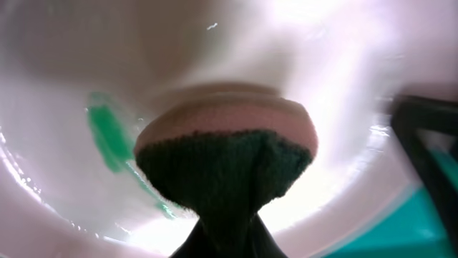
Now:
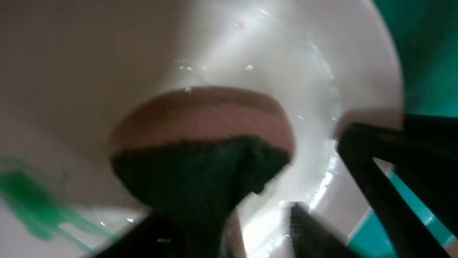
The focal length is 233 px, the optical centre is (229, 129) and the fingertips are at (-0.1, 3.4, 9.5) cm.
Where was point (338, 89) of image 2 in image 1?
[402, 63]
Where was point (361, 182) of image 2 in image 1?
[411, 155]
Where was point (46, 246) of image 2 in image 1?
[114, 177]
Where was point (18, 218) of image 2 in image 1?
[100, 150]
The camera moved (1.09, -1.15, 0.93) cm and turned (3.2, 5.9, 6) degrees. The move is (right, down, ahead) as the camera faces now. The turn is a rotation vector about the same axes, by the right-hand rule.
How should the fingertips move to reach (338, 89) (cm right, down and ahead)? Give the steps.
Match in image 1: (402, 63)
Lens distortion: small
Corrected for the turn = (402, 63) rotated by (-3.2, -5.9, -6) degrees = (359, 66)
Disparity in y = 66 − 89 = -23 px
Pixels from centre = 66 − 129 = -63 px
Depth = (focal length × move down − pixels from centre × move ahead) ÷ disparity = (233 × (-1.15) − (-63) × 0.93) ÷ (-23) = (-267.95 − (-58.59)) ÷ (-23) = -209.36 ÷ (-23) = 9.1 cm
Right of the camera = (x − centre x) × depth ÷ focal length = (338 − 229) × 9.1 ÷ 233 = 4.3 cm
Down from the camera = (y − centre y) × depth ÷ focal length = (89 − 129) × 9.1 ÷ 233 = -1.6 cm
Offset = (right, down, depth) − fingertips = (4.3, -1.6, 9.1) − (-0.1, 3.4, 9.5) = (4.4, -5.0, -0.4) cm
Would closing now pinch that exact spot? no
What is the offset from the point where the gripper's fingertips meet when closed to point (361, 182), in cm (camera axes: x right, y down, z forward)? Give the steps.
Match in image 1: (411, 155)
Lens distortion: small
Corrected for the turn = (411, 155) rotated by (-3.2, -5.9, -6) degrees = (378, 149)
Disparity in y = 149 − 182 = -33 px
Pixels from centre = 149 − 129 = 20 px
Depth = (focal length × move down − pixels from centre × move ahead) ÷ disparity = (233 × (-1.15) − 20 × 0.93) ÷ (-33) = (-267.95 − 18.6) ÷ (-33) = -286.55 ÷ (-33) = 8.7 cm
Right of the camera = (x − centre x) × depth ÷ focal length = (361 − 229) × 8.7 ÷ 233 = 4.9 cm
Down from the camera = (y − centre y) × depth ÷ focal length = (182 − 129) × 8.7 ÷ 233 = 2.0 cm
Offset = (right, down, depth) − fingertips = (4.9, 2.0, 8.7) − (-0.1, 3.4, 9.5) = (5.0, -1.4, -0.8) cm
Would closing now pinch that exact spot? no
